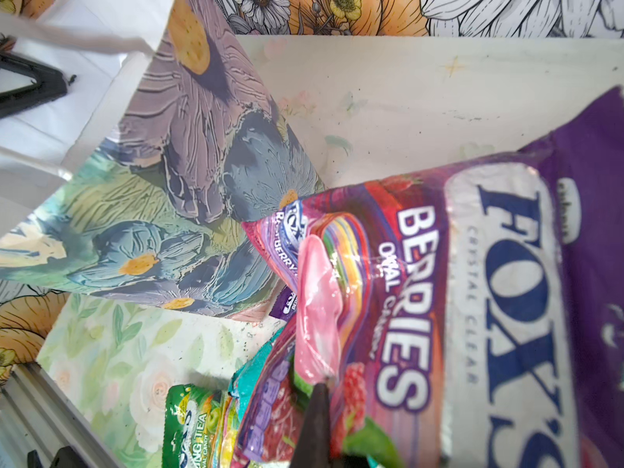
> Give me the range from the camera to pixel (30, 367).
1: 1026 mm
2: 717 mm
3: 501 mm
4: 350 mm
3
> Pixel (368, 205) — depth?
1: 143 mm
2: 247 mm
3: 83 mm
3
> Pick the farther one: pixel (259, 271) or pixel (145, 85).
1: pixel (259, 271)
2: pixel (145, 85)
1
